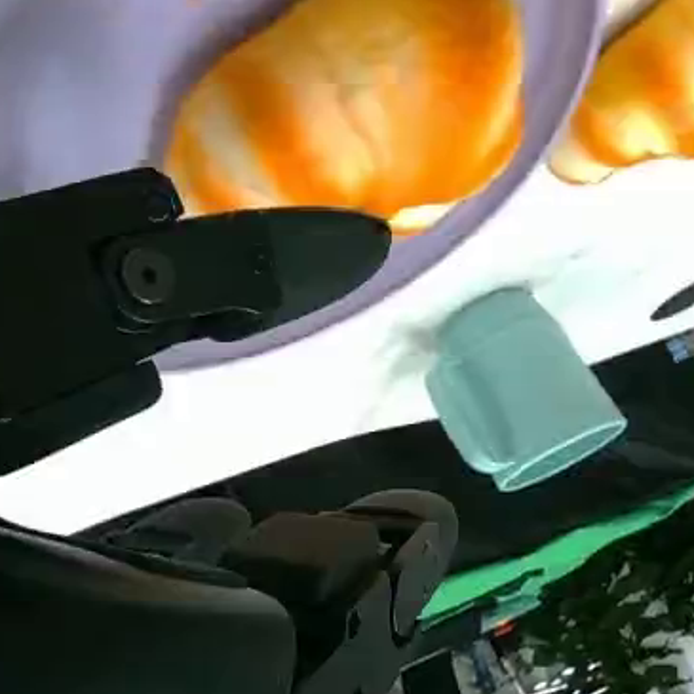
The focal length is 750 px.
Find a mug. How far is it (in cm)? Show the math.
Position in the image: (523, 388)
Edge pixels: (456, 312), (565, 468)
Size in pixels = √((565 − 456)² + (468 − 312)²) = 190 px
Real size ≈ 10.8 cm
Depth = focal length × real size / size in pixels = 750 × 10.8 / 190 = 42.6 cm
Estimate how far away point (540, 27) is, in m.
0.217
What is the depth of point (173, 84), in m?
0.196
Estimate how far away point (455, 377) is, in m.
0.415
